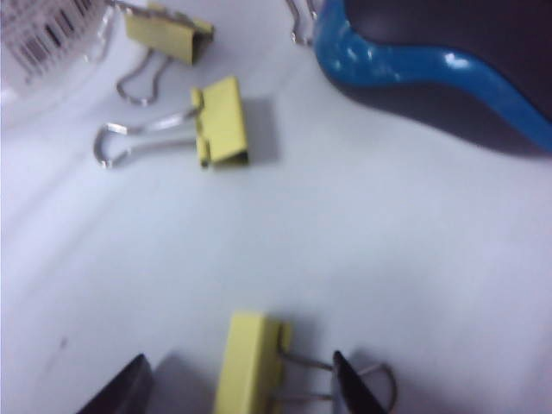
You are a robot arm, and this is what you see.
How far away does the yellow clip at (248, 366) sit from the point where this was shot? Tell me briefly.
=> Somewhere near 9.3 centimetres.
